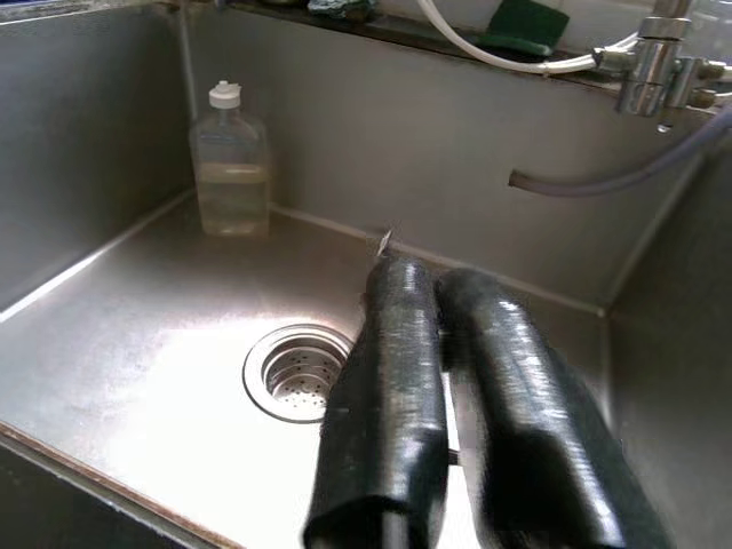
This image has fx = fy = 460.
Planning a pinch grasp: is the bottle located at (227, 140) narrower than the 4 cm finger gap?
Options: No | Yes
-> No
real length of the bottle located at (227, 140)?
Options: 12 cm | 25 cm | 17 cm | 8 cm
-> 17 cm
